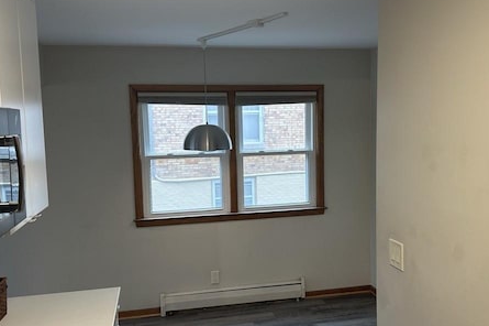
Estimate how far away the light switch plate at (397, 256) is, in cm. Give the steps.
Endpoints: (396, 239), (396, 269)
Physical size: about 13.3 cm
Size in the image = 269 - 239 = 30 px
Focal length: about 480 px
Distance = focal length * physical size / size in the image = 480 * 13.3 / 30 = 212.8 cm
